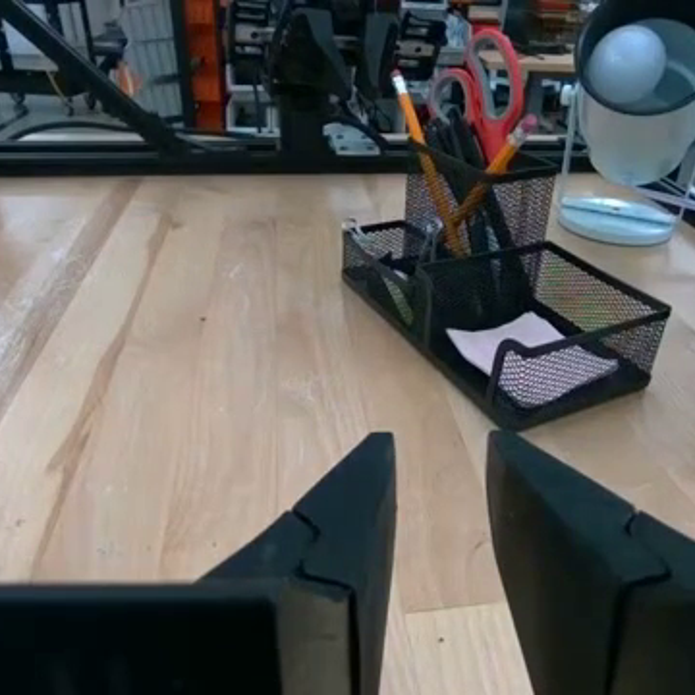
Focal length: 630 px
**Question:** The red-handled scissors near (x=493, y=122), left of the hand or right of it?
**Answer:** Right.

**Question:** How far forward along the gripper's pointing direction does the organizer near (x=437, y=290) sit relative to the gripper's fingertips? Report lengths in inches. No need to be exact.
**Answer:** 10 inches.

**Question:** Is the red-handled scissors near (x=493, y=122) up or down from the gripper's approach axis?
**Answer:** Up.

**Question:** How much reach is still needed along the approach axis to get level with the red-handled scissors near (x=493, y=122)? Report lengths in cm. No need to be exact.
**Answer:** 35 centimeters.

